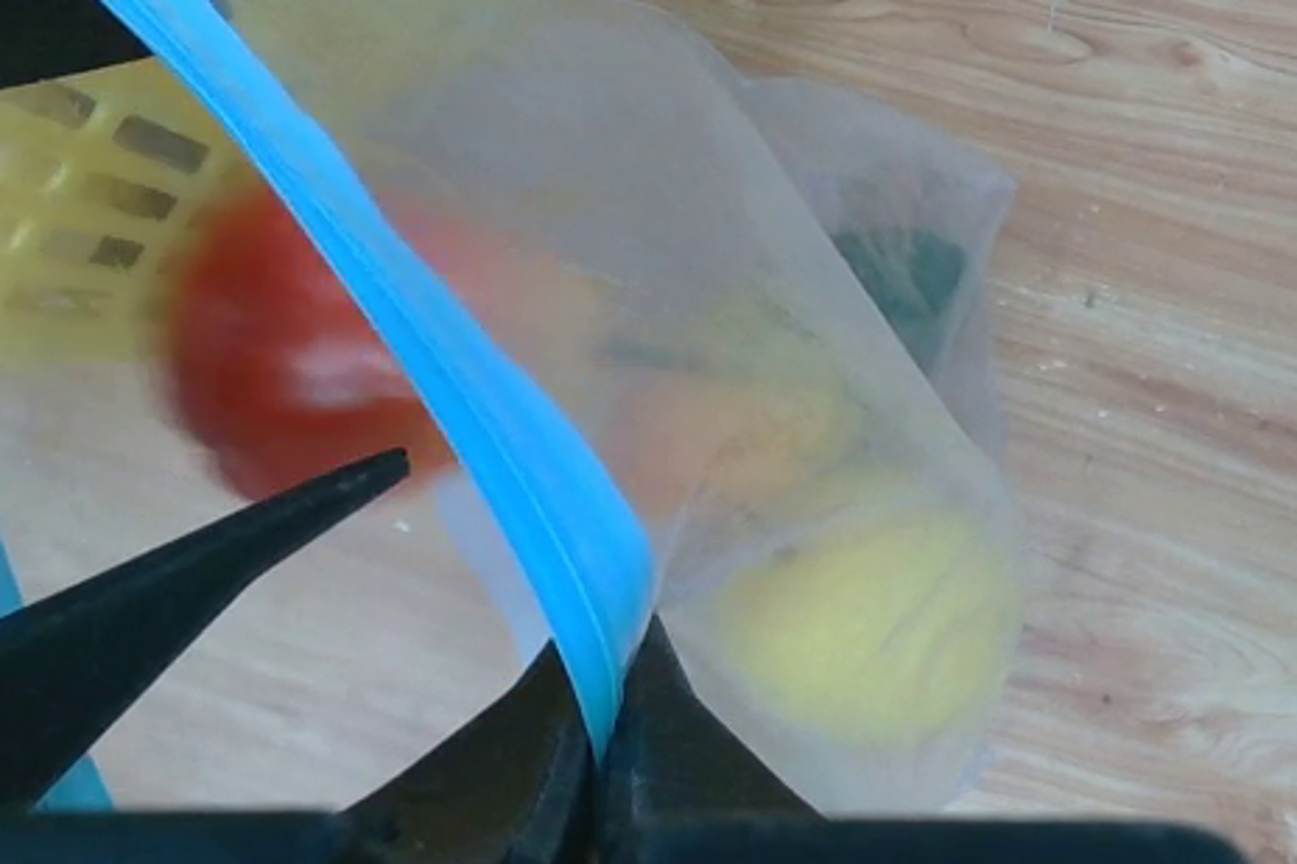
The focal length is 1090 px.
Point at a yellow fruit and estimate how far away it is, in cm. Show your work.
Position in the image: (873, 636)
Endpoints: (739, 680), (1020, 587)
Size in pixels = sqrt((1020 - 739)^2 + (680 - 587)^2) = 296 px
Real size: about 10.2 cm
Depth = focal length * real size / size in pixels = 1090 * 10.2 / 296 = 37.6 cm
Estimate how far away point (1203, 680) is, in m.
0.37
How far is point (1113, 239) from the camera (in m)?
0.37
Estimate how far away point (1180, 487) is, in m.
0.37
